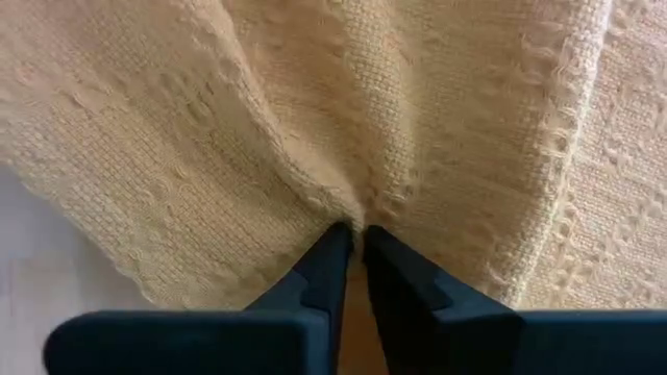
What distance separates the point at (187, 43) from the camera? That's 8.9 cm.
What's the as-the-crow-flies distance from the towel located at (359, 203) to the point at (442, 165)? roughly 2.8 cm
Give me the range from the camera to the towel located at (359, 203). 10.2 cm from the camera.
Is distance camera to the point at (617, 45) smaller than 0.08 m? no
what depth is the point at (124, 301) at The depth is 9.7 cm.
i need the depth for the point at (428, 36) Estimated at 10.1 cm.
